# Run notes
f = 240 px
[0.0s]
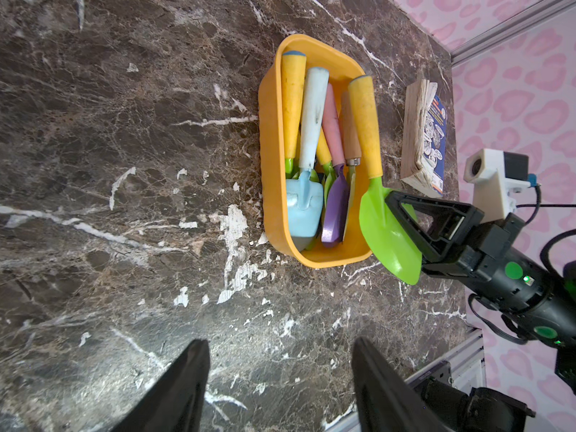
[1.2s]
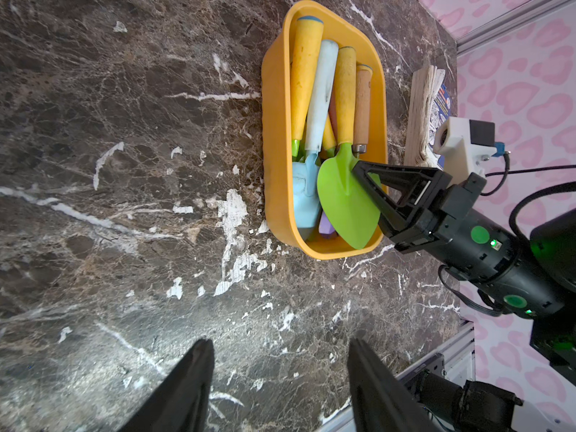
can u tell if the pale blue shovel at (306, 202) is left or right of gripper The pale blue shovel at (306, 202)? right.
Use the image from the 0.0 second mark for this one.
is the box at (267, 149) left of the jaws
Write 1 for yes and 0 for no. 1
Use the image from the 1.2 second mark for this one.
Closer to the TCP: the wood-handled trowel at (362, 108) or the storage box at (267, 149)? The storage box, it's closer.
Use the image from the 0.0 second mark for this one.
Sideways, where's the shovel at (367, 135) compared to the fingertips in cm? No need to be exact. Around 12 centimetres to the right.
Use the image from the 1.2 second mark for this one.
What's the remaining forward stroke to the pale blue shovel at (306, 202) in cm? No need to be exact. It's 18 centimetres.
